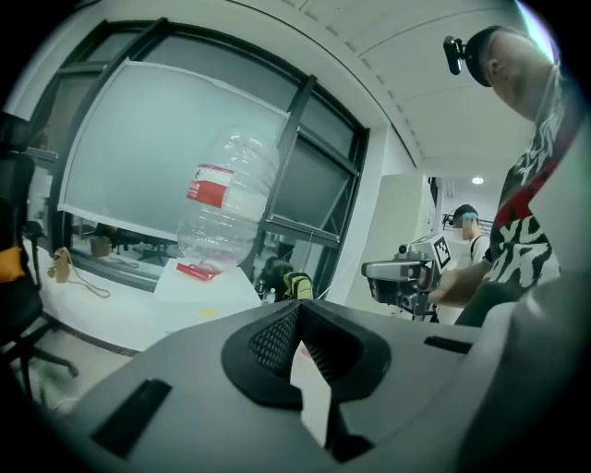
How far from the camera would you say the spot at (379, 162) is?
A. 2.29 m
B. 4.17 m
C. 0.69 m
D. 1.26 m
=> D
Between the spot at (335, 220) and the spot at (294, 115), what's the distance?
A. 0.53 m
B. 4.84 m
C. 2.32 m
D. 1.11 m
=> D
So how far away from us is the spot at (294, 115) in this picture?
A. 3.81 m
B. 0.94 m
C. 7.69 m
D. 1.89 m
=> B
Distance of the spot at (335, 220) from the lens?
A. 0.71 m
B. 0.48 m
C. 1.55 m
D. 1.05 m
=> C
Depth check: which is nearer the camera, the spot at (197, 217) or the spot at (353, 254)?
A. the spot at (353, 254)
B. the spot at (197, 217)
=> B
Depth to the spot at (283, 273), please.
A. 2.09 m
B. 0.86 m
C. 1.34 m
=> C
